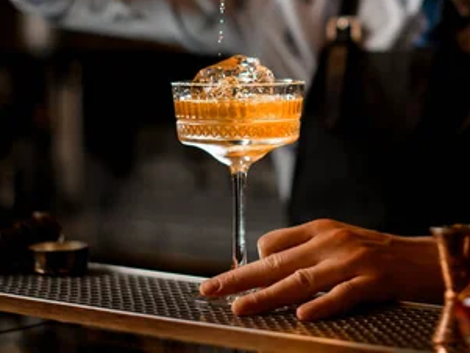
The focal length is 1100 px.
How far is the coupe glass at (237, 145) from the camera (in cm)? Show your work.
Endpoints: (236, 83), (236, 267)
Actual size: about 20.3 cm
Apparent size = 267 - 83 = 184 px
Distance = focal length * actual size / apparent size = 1100 * 20.3 / 184 = 121.4 cm
